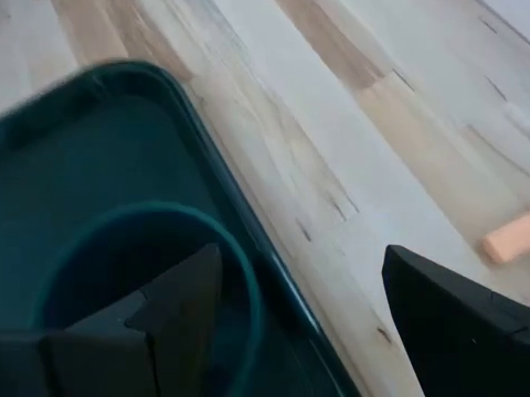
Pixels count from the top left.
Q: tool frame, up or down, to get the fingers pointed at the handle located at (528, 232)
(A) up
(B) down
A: (B)
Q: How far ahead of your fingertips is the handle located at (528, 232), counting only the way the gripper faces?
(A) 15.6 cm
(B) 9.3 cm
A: (B)
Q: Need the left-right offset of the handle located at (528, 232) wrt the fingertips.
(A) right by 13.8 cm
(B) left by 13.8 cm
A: (A)
